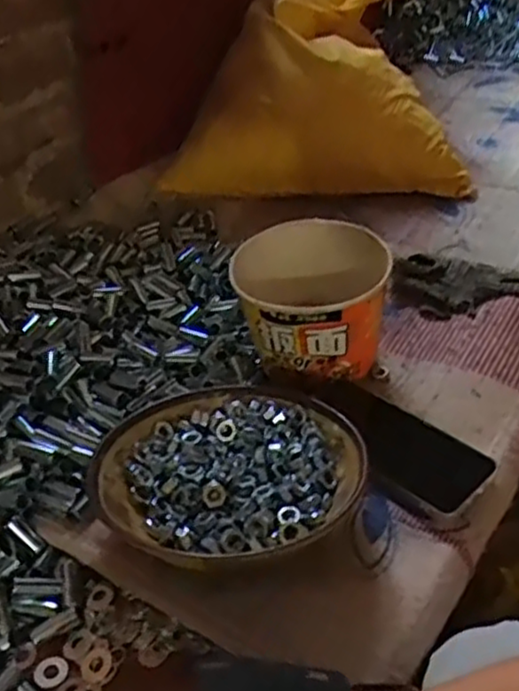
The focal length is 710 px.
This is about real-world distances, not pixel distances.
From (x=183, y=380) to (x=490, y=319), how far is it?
31.1cm

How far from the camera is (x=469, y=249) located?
850 millimetres

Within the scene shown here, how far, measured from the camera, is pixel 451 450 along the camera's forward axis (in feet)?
1.91

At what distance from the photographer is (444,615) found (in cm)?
47.1

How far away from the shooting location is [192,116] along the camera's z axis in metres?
0.97

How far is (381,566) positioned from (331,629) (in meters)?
0.06

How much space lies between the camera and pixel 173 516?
51.1 centimetres

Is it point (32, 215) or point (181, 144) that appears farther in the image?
point (181, 144)

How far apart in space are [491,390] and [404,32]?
40.54 inches

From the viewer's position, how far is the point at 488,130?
1.11m

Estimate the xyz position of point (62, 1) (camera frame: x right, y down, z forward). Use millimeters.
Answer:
(-231, -403, 835)

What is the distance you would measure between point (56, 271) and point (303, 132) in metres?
0.39

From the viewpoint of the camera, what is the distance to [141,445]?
1.807 ft

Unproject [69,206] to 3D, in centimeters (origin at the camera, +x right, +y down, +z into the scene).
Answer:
(-24.0, -17.6, 90.6)

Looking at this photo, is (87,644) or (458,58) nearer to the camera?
(87,644)

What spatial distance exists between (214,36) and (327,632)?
744 mm

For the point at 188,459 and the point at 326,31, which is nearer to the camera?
the point at 188,459

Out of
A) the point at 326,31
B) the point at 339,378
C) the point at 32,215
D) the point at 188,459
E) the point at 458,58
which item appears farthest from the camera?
the point at 458,58

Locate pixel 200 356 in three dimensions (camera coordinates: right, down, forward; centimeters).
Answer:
(-5.8, 1.0, 70.2)

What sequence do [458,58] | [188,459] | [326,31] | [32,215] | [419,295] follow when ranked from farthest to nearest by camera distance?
[458,58] → [326,31] → [32,215] → [419,295] → [188,459]

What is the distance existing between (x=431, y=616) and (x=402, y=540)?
0.198ft

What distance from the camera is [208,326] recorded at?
0.73 m

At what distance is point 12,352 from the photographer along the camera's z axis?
645 millimetres
